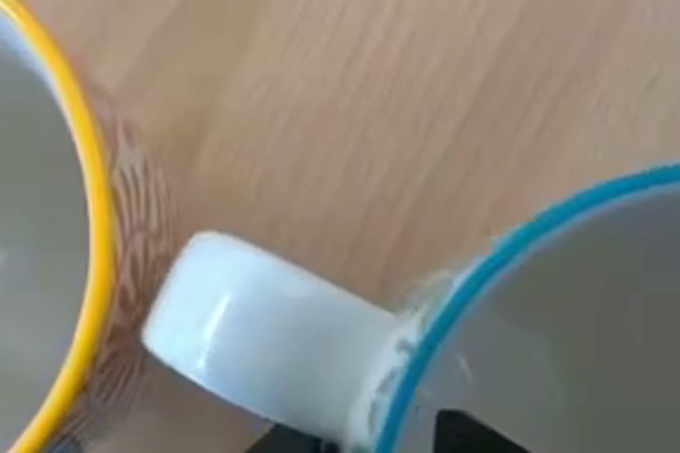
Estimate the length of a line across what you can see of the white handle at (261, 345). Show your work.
Actual size: about 1.7 cm
Edge pixels: (233, 402), (300, 269)
Size in the image = sqrt((300 - 233)^2 + (402 - 269)^2) = 149 px
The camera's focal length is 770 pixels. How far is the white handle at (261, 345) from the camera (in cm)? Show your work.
Distance = focal length * actual size / size in the image = 770 * 1.7 / 149 = 8.8 cm
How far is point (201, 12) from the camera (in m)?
0.193
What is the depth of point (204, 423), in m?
0.193
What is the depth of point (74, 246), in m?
0.180
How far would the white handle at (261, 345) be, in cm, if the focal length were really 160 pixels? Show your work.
Distance = focal length * actual size / size in the image = 160 * 1.7 / 149 = 1.8 cm
